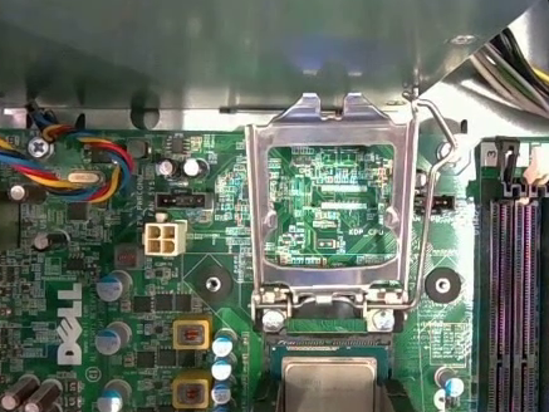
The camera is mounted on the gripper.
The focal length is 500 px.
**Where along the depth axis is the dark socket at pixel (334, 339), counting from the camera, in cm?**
15.7 cm

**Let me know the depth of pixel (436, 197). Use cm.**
15.8 cm

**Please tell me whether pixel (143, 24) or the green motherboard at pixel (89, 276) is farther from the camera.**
the green motherboard at pixel (89, 276)

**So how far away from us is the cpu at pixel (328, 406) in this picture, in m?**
0.156 m

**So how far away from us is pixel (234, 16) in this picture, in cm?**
8.6 cm

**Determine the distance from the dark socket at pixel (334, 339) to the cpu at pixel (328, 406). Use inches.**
0.8 in

